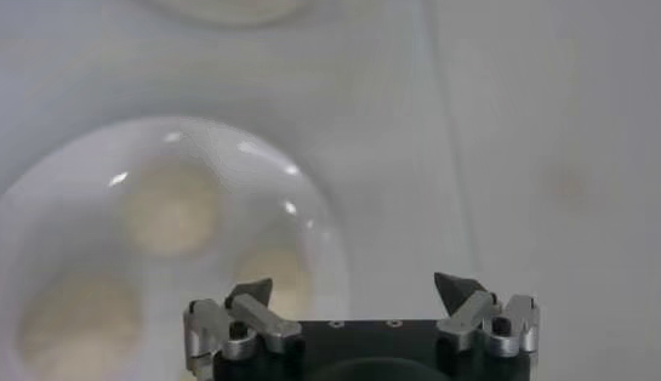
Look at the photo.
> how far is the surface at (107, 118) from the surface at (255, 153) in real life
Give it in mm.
roughly 136 mm
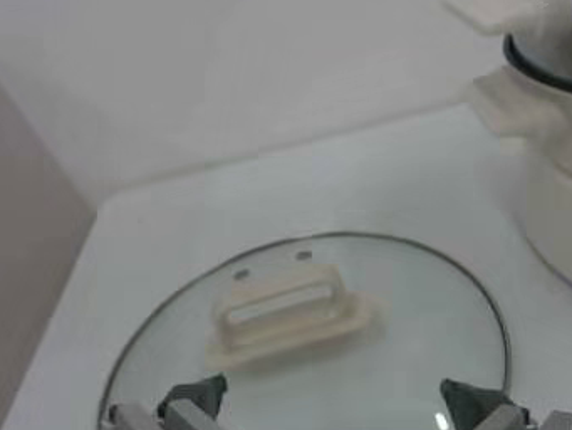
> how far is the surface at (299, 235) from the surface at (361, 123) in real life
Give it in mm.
roughly 219 mm
